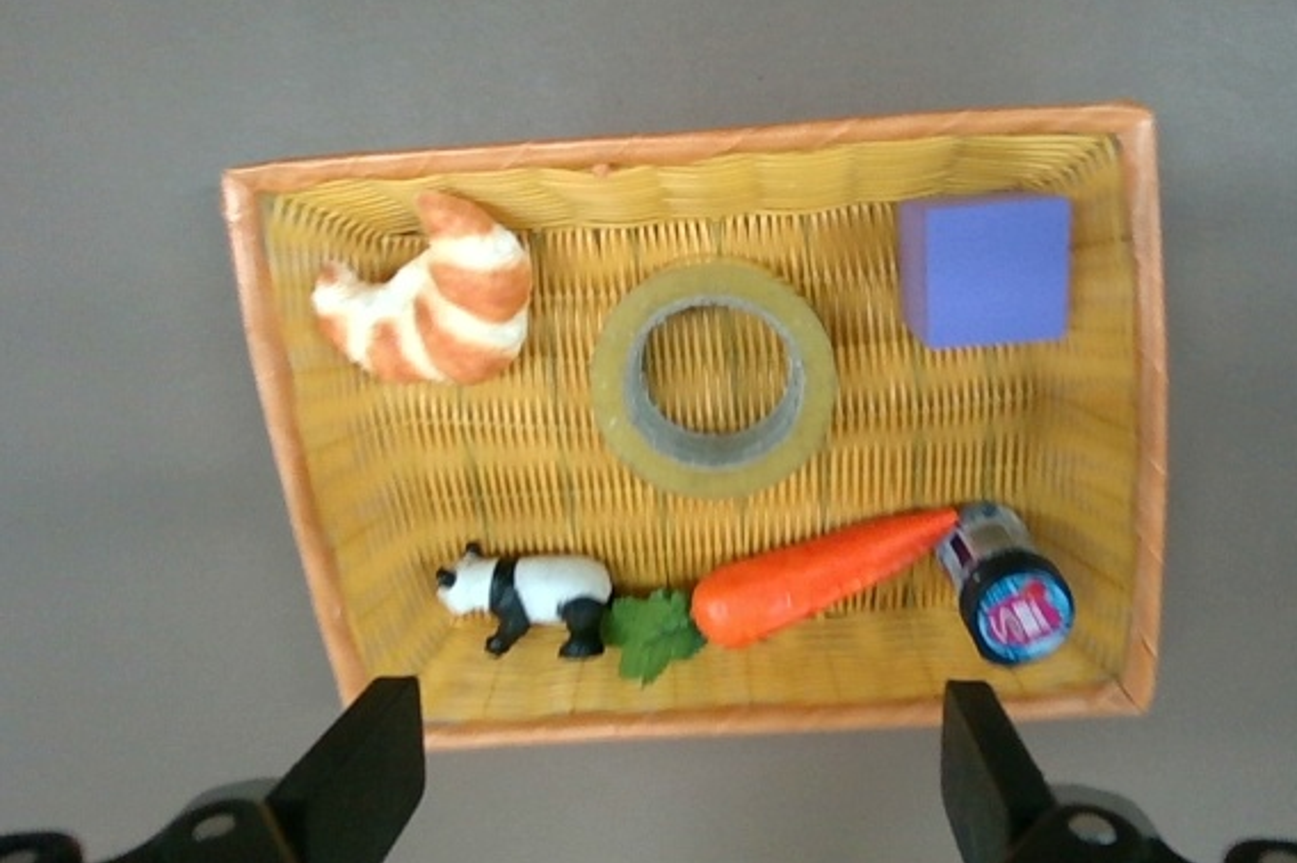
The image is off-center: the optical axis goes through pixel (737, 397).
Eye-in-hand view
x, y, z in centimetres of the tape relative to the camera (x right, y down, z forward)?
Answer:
-2.3, 3.0, 41.7
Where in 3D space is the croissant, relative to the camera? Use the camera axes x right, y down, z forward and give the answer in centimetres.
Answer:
-12.9, -3.5, 39.6
